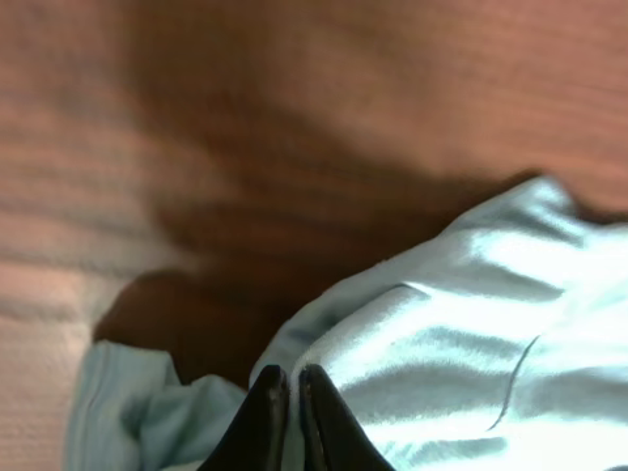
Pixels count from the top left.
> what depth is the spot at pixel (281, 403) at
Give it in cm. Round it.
8 centimetres
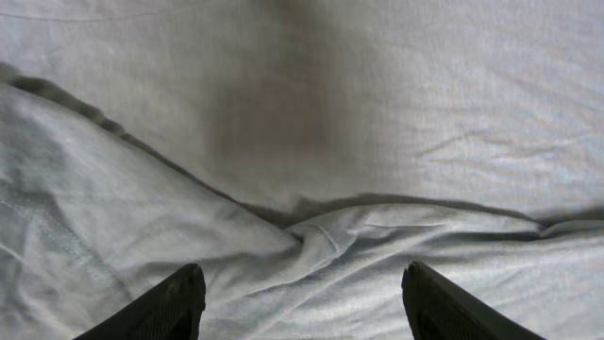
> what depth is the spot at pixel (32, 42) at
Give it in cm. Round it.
16 centimetres
